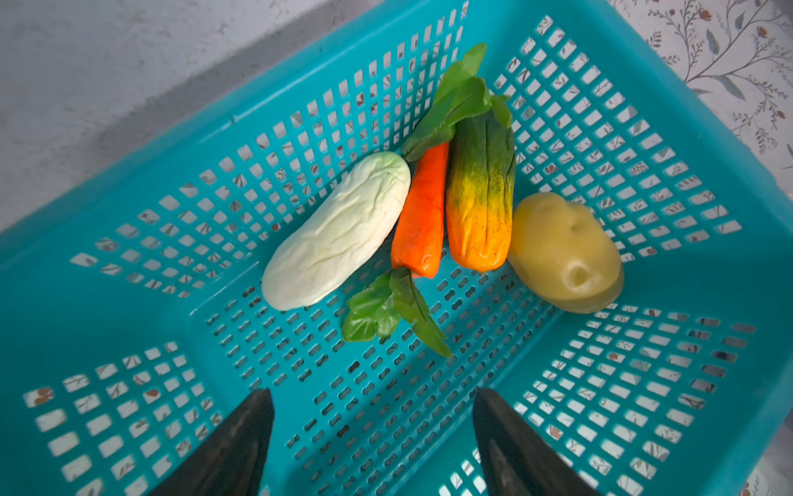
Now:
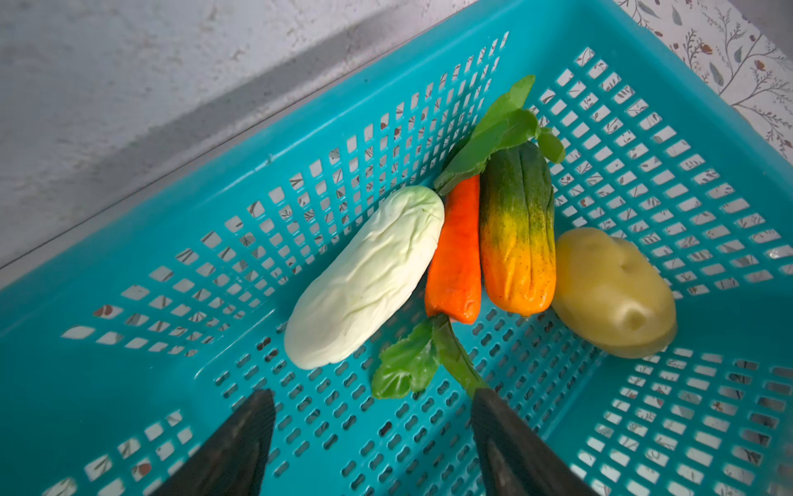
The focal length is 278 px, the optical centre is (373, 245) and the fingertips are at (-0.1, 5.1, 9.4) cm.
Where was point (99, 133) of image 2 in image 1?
[101, 103]
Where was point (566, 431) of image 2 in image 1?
[516, 377]
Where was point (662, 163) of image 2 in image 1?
[614, 129]
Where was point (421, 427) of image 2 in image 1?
[385, 367]
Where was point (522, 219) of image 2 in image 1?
[481, 183]
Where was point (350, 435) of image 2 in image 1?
[322, 370]
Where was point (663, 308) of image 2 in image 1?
[607, 266]
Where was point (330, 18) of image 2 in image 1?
out of view
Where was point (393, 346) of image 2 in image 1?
[358, 294]
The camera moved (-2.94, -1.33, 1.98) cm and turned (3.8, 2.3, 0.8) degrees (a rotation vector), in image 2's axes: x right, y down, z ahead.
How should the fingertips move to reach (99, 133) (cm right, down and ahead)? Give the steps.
Match in image 1: (101, 103)
Lens distortion: small, but non-square pixels can throw off triangulation
Depth by eye ≈ 17.8 cm
Right of the camera ≈ -17.6 cm
Down from the camera ≈ -6.8 cm
Offset = (right, down, depth) - fingertips = (-17.6, -6.8, 17.8) - (-0.1, 5.1, 9.4) = (-17.5, -11.9, 8.4) cm
Is that point where the fingertips would close? no
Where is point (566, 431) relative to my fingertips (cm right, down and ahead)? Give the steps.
Match in image 1: (516, 377)
Lens distortion: small
With the camera's turn undone = (516, 377) rotated by (-3.8, -2.3, -0.8) degrees = (509, 395)
Parallax in x = 509 - 566 = -57 px
Pixels from centre = 509 - 373 = 136 px
Depth = (focal length · move right - pixels from centre · move ahead) / parallax = (278 · (-2.94) - 136 · 1.98) / (-57) = (-817.32 - 269.28) / (-57) = -1086.6 / (-57) = 19.1 cm
Right of the camera ≈ 13.4 cm
Down from the camera ≈ 12.0 cm
Offset = (right, down, depth) - fingertips = (13.4, 12.0, 19.1) - (-0.1, 5.1, 9.4) = (13.5, 6.9, 9.7) cm
Is that point where the fingertips would close? no
